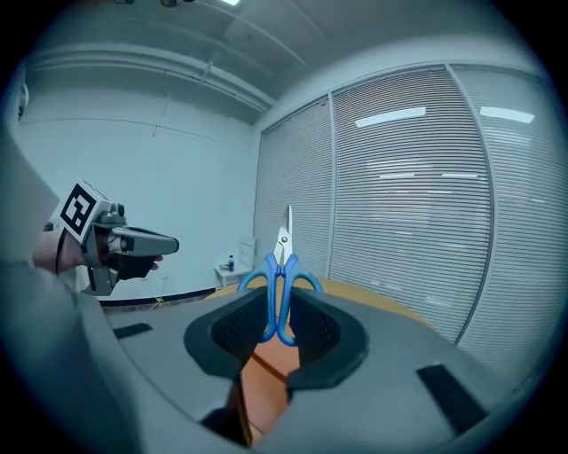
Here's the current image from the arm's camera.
The scene depth at the spot at pixel (x=385, y=149) is 2.4ft.
A straight line from the spot at pixel (x=287, y=176) to the spot at pixel (x=185, y=212) would be 4.3ft long.
A string stretched from the spot at pixel (x=365, y=253) to the spot at pixel (x=208, y=275) would measure 6.4ft.
Relative to the camera, the spot at pixel (x=226, y=139) is deeper than the spot at pixel (x=287, y=176) by 1.0ft.
The depth of the spot at pixel (x=208, y=275) is 5.6ft.
The additional distance from the camera to the spot at pixel (x=288, y=162), beyond the spot at pixel (x=365, y=253), is 1.8ft.
